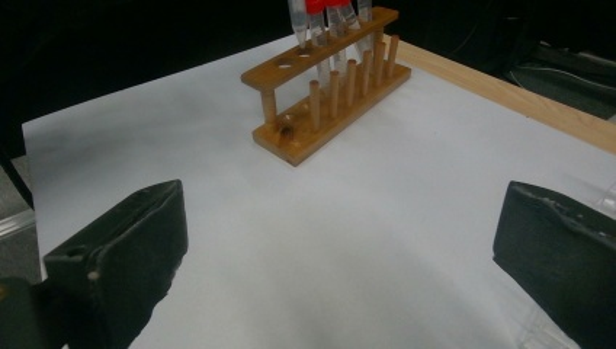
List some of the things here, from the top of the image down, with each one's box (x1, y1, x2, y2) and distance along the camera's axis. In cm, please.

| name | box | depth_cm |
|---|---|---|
| clear plastic test tube | [305, 0, 331, 87] | 36.6 |
| clear plastic test tube | [325, 0, 347, 77] | 35.1 |
| clear plastic test tube | [339, 0, 372, 57] | 36.8 |
| wooden test tube rack | [241, 7, 411, 166] | 34.8 |
| white paper sheet | [25, 36, 616, 349] | 26.7 |

